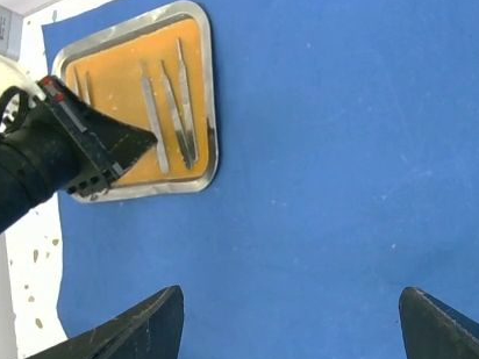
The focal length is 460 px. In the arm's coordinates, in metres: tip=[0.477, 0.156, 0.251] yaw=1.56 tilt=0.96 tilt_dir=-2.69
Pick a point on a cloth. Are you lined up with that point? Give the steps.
Cloth: pixel (437, 121)
Spot straight below the gripper: (457, 251)
Error right in the picture ~ -0.014 m
Error up in the picture ~ 0.097 m
Picture right, in the arm's axes = (cos(yaw), sin(yaw)) = (cos(1.56), sin(1.56)) = (0.011, 1.000)
Picture up, in the arm's axes = (-sin(yaw), cos(yaw)) = (-1.000, 0.011)
Move = error right * picture right + error up * picture up = -0.014 * (0.011, 1.000) + 0.097 * (-1.000, 0.011) = (-0.097, -0.013) m
Goal = tip + move = (0.477, 0.156) + (-0.097, -0.013) = (0.380, 0.143) m
Length of the move = sqrt((-0.097)**2 + (-0.013)**2) = 0.098 m
Lined up (within 0.02 m)? 0.098 >= 0.02, so no
